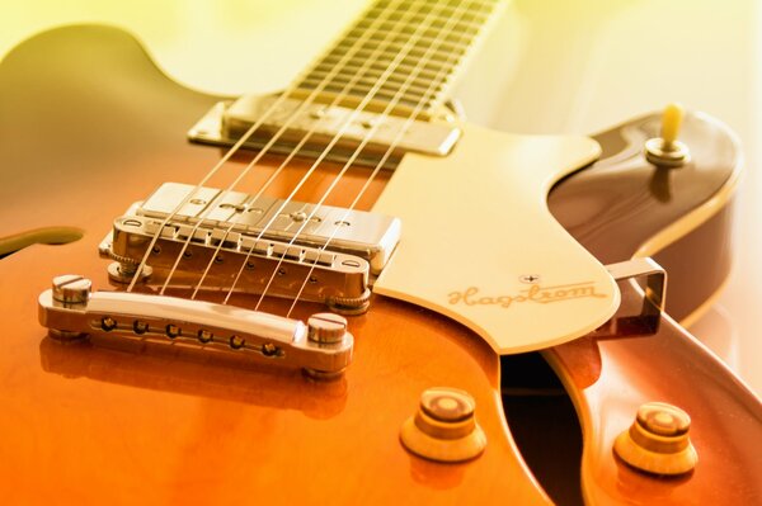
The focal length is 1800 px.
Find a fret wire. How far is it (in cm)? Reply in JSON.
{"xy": [394, 52], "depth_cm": 65.1}
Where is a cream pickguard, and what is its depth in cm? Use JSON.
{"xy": [495, 240], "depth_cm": 49.9}
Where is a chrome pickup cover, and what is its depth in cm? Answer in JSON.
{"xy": [282, 218], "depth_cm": 49.3}
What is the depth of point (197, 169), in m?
0.547
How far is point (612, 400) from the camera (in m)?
0.447
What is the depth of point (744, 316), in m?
0.603
